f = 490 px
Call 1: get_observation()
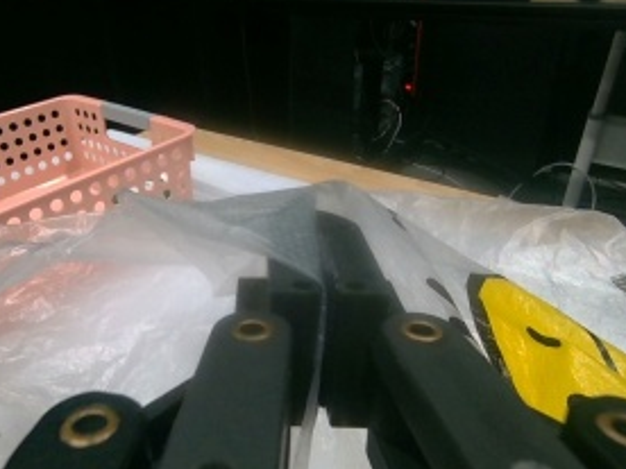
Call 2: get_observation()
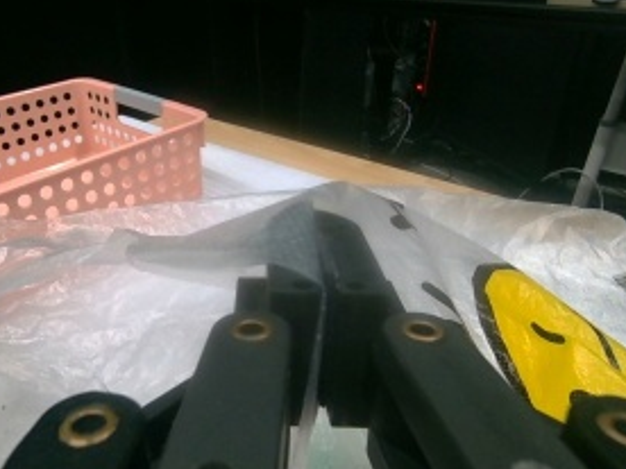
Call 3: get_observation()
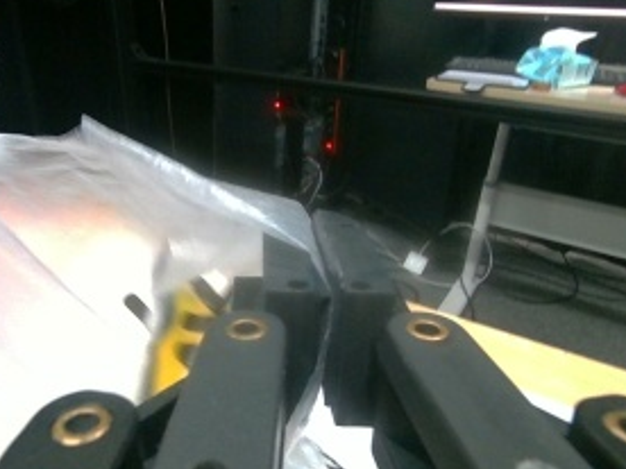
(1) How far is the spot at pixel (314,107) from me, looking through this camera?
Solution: 74.9in.
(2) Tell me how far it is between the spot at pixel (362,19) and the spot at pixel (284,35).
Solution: 11.7in.
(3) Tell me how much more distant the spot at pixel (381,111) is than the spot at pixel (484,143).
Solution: 9.3in.
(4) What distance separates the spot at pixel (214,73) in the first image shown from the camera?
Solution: 55.1in.
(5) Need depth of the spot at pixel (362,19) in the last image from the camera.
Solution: 71.3in.
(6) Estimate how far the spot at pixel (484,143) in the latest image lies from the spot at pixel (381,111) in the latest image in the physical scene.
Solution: 15.7in.
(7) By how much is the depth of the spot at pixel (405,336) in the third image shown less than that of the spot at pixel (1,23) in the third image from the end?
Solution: 38.4in.
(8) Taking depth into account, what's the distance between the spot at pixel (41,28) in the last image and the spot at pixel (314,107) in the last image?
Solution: 38.5in.
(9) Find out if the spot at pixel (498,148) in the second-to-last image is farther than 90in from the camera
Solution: No.
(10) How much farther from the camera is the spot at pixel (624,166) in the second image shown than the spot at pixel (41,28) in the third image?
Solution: 8.3in.
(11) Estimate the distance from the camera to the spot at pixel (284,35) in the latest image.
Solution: 68.0in.
